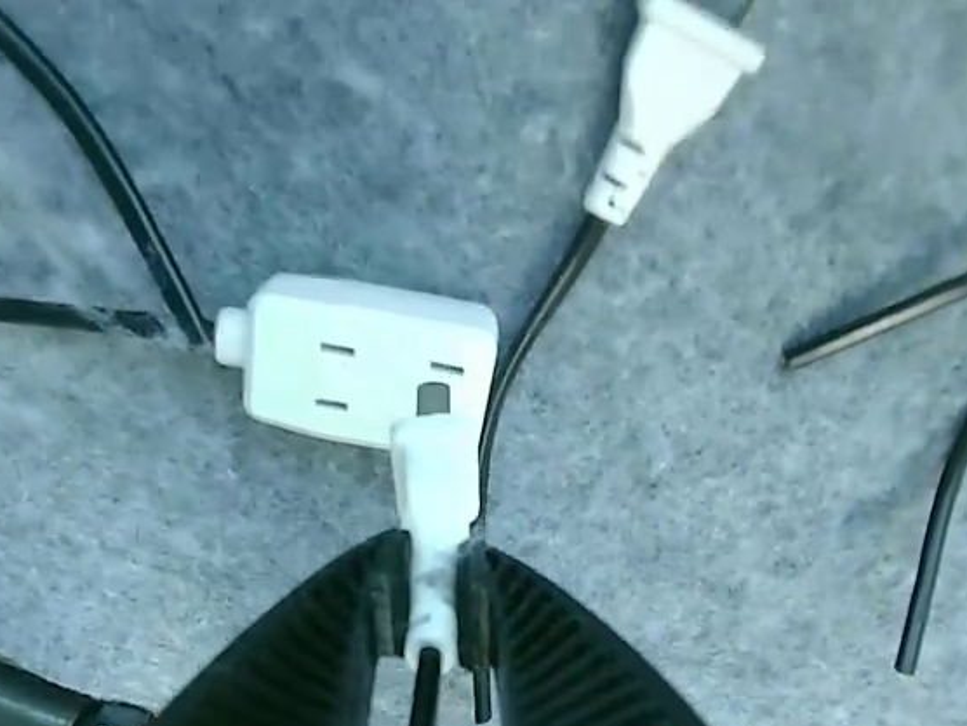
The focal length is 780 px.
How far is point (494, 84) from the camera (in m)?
0.147
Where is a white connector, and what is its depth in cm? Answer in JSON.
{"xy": [684, 56], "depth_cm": 13.5}
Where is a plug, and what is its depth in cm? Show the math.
Location: (333, 356)
Opposite edges: (215, 338), (490, 386)
Size in the image = sqrt((490 - 215)**2 + (386 - 338)**2) = 279 px
True size ~ 5.7 cm
Depth = focal length * true size / size in the image = 780 * 5.7 / 279 = 15.9 cm
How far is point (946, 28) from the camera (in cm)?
14.1
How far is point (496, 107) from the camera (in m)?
0.148
